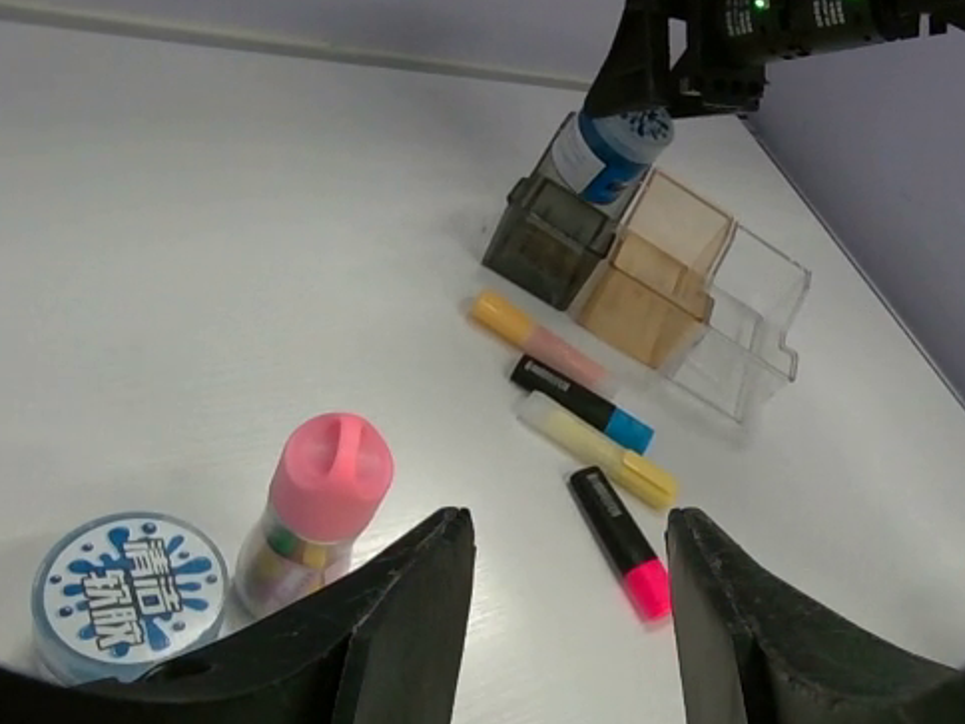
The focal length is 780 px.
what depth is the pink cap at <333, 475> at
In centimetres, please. 28 cm
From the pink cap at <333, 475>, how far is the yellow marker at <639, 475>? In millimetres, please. 262 mm
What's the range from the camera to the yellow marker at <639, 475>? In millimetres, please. 512 mm
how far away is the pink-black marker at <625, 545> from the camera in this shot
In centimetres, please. 48 cm
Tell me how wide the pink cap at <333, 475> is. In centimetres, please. 4 cm
